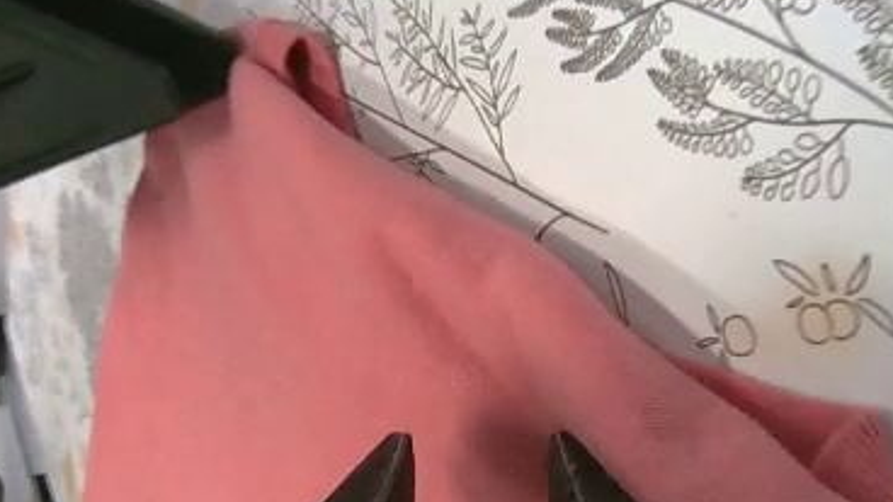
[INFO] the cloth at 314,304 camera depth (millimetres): 216
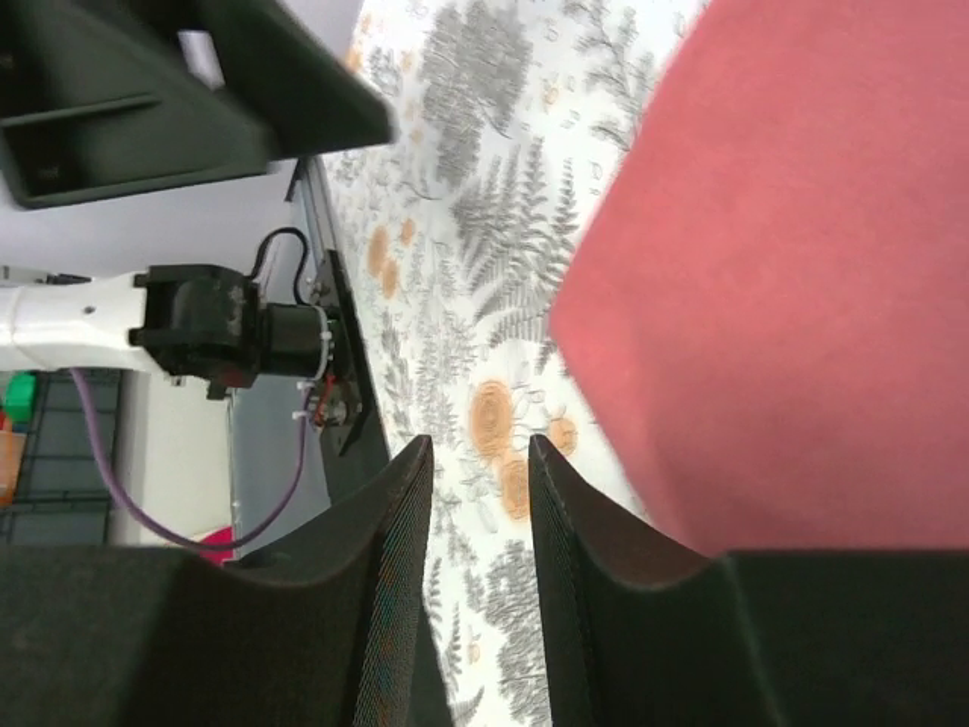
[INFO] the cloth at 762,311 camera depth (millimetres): 153
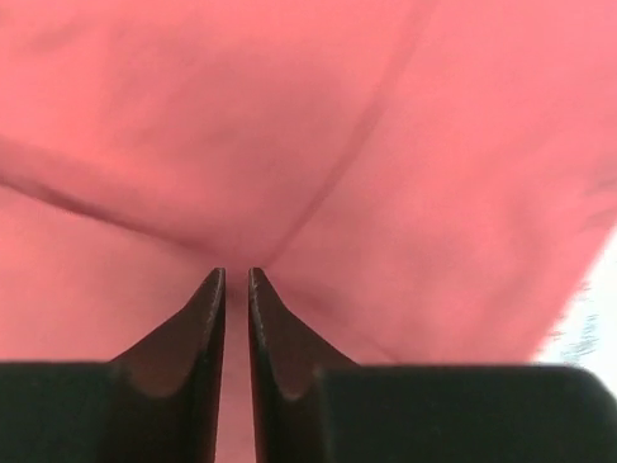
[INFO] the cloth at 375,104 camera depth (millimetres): 168
